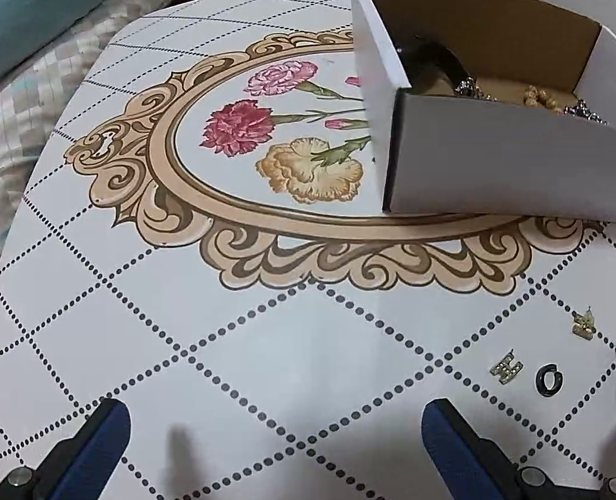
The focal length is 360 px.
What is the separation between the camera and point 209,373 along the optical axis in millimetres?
135

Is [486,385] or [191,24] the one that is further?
[191,24]

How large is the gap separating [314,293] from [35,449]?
0.165 metres

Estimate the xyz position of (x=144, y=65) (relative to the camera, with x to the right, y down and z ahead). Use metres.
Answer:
(-0.133, -0.164, 0.252)

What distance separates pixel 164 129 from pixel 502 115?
0.189 metres

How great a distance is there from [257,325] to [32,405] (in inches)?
5.21

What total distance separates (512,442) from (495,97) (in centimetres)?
19.6

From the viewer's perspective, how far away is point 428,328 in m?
0.135

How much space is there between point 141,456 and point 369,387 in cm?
10.0

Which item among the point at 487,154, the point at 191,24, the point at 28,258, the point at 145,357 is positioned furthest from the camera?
the point at 191,24

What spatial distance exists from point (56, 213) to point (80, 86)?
0.156m

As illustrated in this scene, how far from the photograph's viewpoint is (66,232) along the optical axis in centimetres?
17.7

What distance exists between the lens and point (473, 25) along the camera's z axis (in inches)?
6.66

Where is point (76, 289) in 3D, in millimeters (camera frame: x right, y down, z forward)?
(-122, 18, 159)

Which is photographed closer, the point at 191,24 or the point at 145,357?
the point at 145,357

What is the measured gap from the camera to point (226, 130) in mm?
196

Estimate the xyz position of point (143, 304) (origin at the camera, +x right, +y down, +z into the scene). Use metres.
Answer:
(-0.076, 0.024, 0.151)

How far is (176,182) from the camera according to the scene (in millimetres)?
182

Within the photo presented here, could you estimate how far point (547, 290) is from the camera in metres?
0.137

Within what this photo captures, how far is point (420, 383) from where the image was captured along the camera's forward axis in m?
0.126

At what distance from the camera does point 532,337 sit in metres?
0.128

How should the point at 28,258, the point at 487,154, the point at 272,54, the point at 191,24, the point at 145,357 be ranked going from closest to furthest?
the point at 487,154
the point at 145,357
the point at 28,258
the point at 272,54
the point at 191,24

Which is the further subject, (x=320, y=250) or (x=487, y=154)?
(x=320, y=250)
